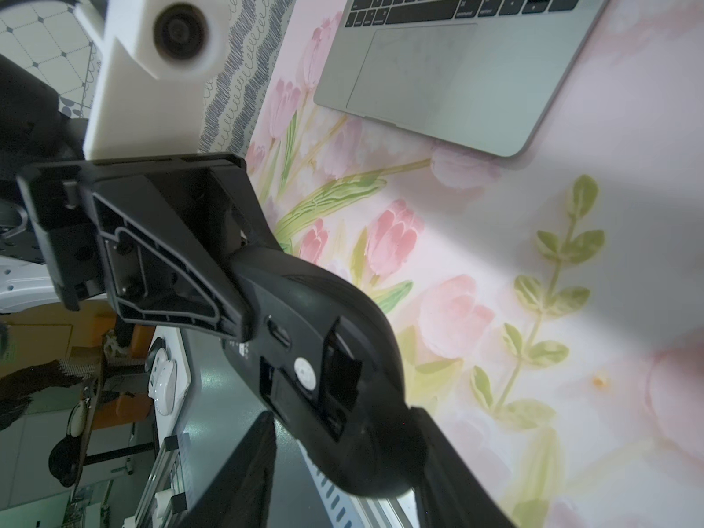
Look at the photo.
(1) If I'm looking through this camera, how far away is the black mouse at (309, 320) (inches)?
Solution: Roughly 3.5 inches.
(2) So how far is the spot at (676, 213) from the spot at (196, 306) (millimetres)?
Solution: Just about 247 millimetres.
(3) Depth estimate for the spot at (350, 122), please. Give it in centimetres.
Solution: The depth is 36.5 centimetres.
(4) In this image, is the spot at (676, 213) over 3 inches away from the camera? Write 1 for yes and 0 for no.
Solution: 1
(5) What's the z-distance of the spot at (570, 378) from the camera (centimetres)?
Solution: Maybe 18.7 centimetres.
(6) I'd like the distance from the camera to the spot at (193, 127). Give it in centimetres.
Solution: 15.1 centimetres, roughly.
